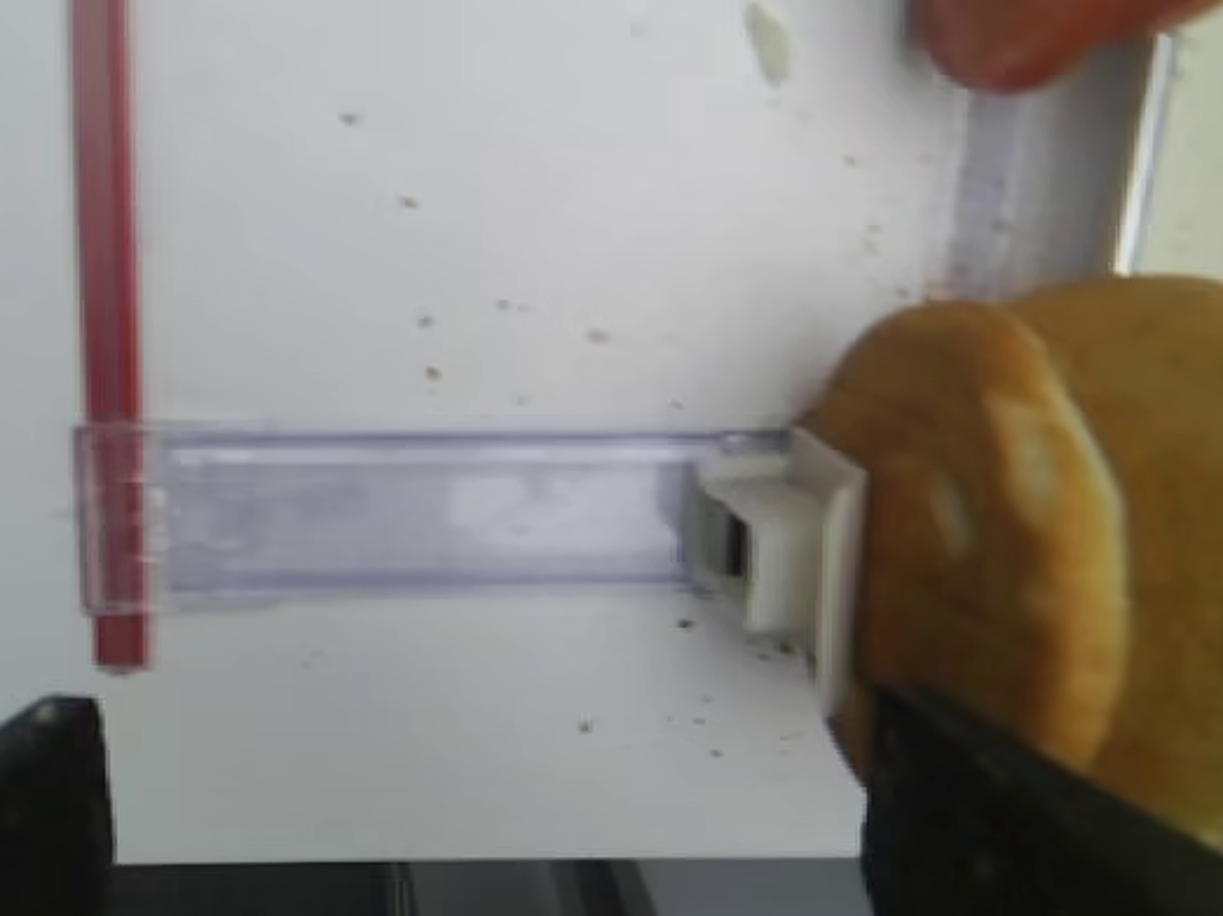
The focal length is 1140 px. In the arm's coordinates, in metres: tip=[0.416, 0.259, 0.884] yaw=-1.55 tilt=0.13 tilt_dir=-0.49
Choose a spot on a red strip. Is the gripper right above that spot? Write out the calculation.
Red strip: at (123, 455)
Where the gripper would land: (444, 497)
Error right in the image ≈ -0.064 m
Error up in the image ≈ 0.010 m
Image right, in the arm's axes = (cos(yaw), sin(yaw)) = (cos(-1.55), sin(-1.55)) = (0.021, -1.000)
Image up, in the arm's axes = (-sin(yaw), cos(yaw)) = (1.000, 0.021)
Move = error right * image right + error up * image up = -0.064 * (0.021, -1.000) + 0.010 * (1.000, 0.021) = (0.009, 0.064) m
Target = tip + move = (0.416, 0.259) + (0.009, 0.064) = (0.425, 0.323) m
Length of the move = sqrt(0.009^2 + 0.064^2) = 0.065 m
Lined up (within 0.02 m)? 0.065 >= 0.02, so no
